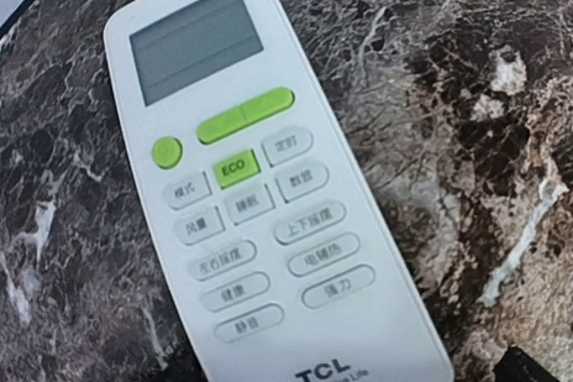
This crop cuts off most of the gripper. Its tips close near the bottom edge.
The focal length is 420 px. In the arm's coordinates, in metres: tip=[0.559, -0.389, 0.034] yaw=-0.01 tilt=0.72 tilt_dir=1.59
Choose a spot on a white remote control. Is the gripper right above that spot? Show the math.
White remote control: at (317, 345)
Going straight down, the gripper lands at: (351, 377)
Offset right in the image ≈ -0.007 m
Offset up in the image ≈ 0.009 m
Image right, in the arm's axes = (cos(yaw), sin(yaw)) = (cos(-0.01), sin(-0.01)) = (1.000, -0.010)
Image up, in the arm's axes = (-sin(yaw), cos(yaw)) = (0.010, 1.000)
Move = offset right × image right + offset up × image up = -0.007 × (1.000, -0.010) + 0.009 × (0.010, 1.000) = (-0.007, 0.009) m
New position = tip + move = (0.559, -0.389) + (-0.007, 0.009) = (0.552, -0.380) m
Distance to move = √((-0.007)² + 0.009²) = 0.011 m
Lined up (within 0.02 m)? 0.011 < 0.02, so yes
